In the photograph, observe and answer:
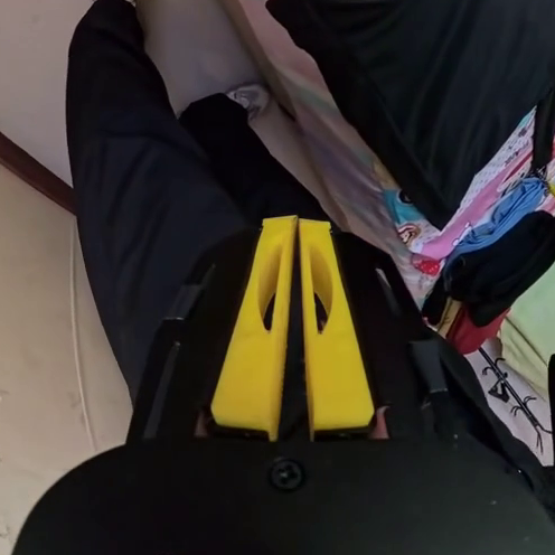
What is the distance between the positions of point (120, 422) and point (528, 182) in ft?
3.279

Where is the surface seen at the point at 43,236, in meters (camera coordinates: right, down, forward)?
(-0.512, -0.069, 0.580)

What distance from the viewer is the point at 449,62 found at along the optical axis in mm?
222

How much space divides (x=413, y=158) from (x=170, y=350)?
0.343 metres

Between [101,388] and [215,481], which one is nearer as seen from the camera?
[215,481]

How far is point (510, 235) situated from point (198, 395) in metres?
0.783

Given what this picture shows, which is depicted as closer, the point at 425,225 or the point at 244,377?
the point at 244,377

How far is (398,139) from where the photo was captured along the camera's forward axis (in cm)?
29.6

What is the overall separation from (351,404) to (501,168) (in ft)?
2.165

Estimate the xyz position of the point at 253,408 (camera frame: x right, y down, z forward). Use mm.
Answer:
(-6, 30, 69)

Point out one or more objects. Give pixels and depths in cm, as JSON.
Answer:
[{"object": "black shirt", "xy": [443, 38], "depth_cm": 20.3}]

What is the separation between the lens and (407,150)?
12.28 inches

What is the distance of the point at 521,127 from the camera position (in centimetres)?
42.9

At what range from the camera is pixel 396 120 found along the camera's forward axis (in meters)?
0.276

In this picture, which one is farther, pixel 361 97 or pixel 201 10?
pixel 201 10

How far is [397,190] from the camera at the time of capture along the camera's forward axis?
0.411m

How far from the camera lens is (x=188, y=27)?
0.527 m

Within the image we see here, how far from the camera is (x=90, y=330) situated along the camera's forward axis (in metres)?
0.566
